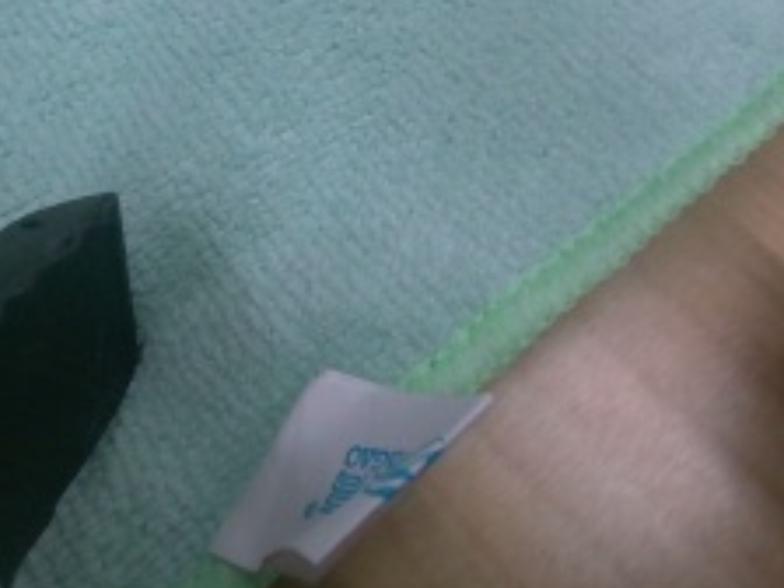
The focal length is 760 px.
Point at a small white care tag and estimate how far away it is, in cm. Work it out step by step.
Position in the image: (362, 439)
Edges: (291, 414), (383, 506)
Span in pixels = √((383 − 291)² + (506 − 414)²) = 130 px
True span ≈ 1.3 cm
Distance = focal length × true span ÷ span in pixels = 760 × 1.3 ÷ 130 = 7.6 cm
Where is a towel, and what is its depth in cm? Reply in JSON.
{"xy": [393, 12], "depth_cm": 11.8}
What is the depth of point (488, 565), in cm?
8.8
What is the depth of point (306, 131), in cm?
9.8
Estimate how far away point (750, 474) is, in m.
0.09
